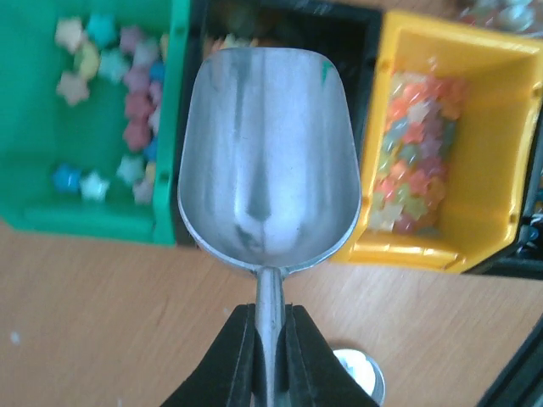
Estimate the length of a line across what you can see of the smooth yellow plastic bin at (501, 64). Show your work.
Physical span ~ 17.8 cm
Opposite edges: (420, 267), (471, 27)
Span in pixels = sqrt((471 - 420)**2 + (267 - 27)**2) = 245 px
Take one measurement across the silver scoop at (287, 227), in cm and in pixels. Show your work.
Physical span ~ 4.9 cm
Opposite edges: (187, 227), (353, 227)
Span in pixels = 353 - 187 = 166 px
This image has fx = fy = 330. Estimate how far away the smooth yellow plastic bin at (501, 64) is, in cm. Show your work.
Distance from the camera = focal length * physical span / span in pixels = 330 * 17.8 / 245 = 24.0 cm
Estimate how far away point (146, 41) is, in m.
0.258
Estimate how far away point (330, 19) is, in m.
0.210
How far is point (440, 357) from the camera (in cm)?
33.0
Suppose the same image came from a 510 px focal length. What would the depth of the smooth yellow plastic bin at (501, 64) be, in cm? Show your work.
Distance from the camera = focal length * physical span / span in pixels = 510 * 17.8 / 245 = 37.1 cm
